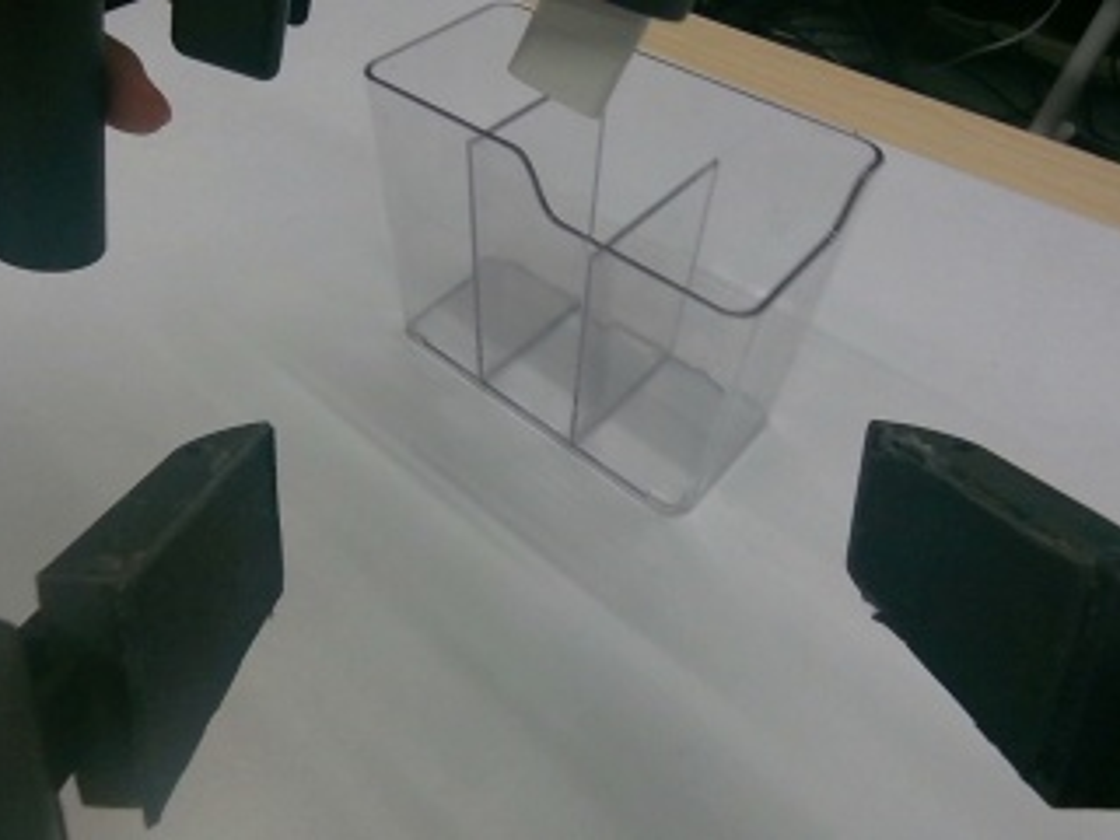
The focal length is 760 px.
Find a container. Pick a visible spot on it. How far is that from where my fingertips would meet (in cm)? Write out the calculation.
Where the fingertips would meet: at (555, 463), depth ≈ 11.2 cm
Container: at (680, 194), depth ≈ 22.1 cm
Forward = object depth - fingertip depth = 22.1 - 11.2 = 10.9 cm
Right of the fingertips ≈ 4.5 cm
Down from the fingertips ≈ -7.2 cm
Straight-line distance = √(forward² + right² + down²) = √(10.9² + 4.5² + (-7.2)²) = 13.8 cm
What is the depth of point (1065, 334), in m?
0.282
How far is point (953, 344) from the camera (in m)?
0.281
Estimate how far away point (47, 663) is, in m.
0.065
